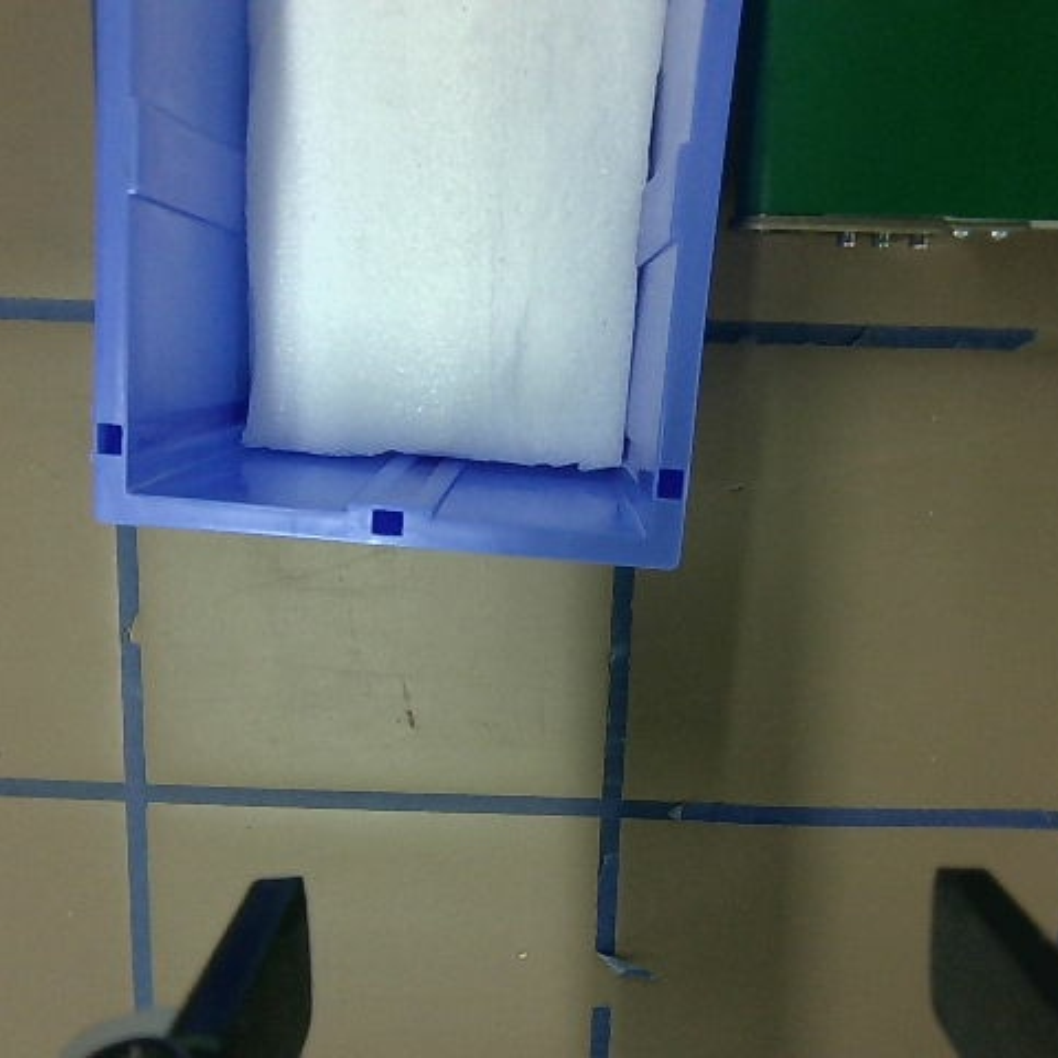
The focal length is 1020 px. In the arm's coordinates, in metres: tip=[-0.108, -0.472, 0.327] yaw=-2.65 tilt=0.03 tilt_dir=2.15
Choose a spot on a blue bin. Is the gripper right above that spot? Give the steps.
Blue bin: at (177, 468)
Where the gripper would land: (561, 552)
Offset right in the picture ≈ -0.147 m
Offset up in the picture ≈ 0.052 m
Picture right, in the arm's axes = (cos(yaw), sin(yaw)) = (cos(-2.65), sin(-2.65)) = (-0.882, -0.472)
Picture up, in the arm's axes = (-sin(yaw), cos(yaw)) = (0.472, -0.882)
Move = offset right × picture right + offset up × picture up = -0.147 × (-0.882, -0.472) + 0.052 × (0.472, -0.882) = (0.154, 0.024) m
New position = tip + move = (-0.108, -0.472) + (0.154, 0.024) = (0.046, -0.448) m
Length of the move = √(0.154² + 0.024²) = 0.156 m
Lined up (within 0.02 m)? 0.156 ≥ 0.02, so no
